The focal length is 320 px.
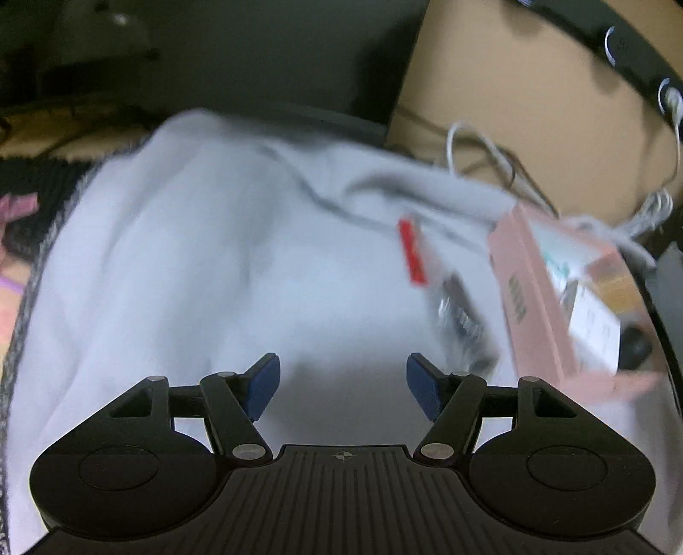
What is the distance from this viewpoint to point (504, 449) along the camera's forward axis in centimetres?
5.7

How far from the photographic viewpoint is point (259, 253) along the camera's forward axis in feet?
0.81

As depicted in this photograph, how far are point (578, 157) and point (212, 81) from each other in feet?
1.61

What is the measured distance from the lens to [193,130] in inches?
9.63

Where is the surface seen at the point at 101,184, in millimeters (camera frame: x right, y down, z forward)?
(-207, -83, 208)

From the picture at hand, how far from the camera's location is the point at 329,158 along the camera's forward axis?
29.5 cm

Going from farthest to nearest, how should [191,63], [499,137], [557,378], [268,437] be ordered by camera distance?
[499,137], [191,63], [557,378], [268,437]

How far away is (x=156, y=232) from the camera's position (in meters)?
0.20

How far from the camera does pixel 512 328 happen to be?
0.879 feet

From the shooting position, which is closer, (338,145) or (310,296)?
(310,296)

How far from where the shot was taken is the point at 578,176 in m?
0.39

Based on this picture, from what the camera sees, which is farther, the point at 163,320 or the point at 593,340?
the point at 593,340

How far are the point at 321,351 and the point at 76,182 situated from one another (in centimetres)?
26.7

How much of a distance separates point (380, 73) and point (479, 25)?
19.2cm

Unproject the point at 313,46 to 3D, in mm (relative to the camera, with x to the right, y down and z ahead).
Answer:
(-27, -198, 219)

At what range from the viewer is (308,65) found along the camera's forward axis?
232 millimetres

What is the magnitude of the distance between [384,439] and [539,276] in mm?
186

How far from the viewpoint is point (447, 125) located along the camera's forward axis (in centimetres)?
37.9

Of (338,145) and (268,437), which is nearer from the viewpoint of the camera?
(268,437)

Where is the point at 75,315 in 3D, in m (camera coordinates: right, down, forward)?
(-0.186, 0.023, 0.164)

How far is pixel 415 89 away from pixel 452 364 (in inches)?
12.97

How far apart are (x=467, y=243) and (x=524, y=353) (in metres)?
0.14

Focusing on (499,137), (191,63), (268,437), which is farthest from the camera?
(499,137)
